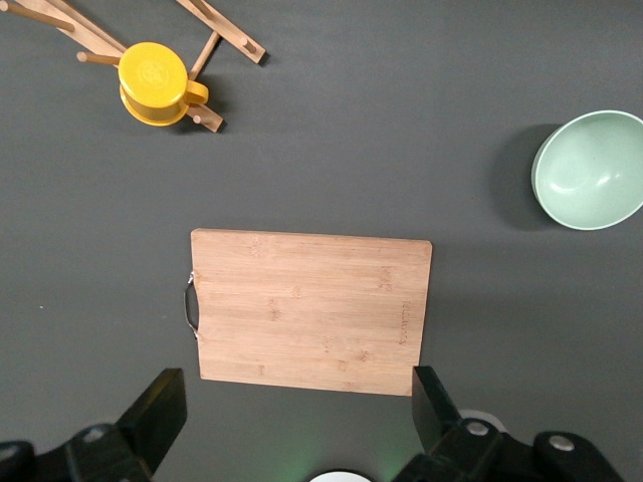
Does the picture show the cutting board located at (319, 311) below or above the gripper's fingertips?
above
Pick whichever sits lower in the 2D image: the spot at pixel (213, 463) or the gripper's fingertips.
the spot at pixel (213, 463)
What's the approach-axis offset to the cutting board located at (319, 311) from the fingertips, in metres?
0.390 metres
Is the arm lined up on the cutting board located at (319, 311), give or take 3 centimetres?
no
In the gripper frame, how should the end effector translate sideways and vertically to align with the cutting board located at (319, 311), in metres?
right 0.003 metres; down 0.068 metres
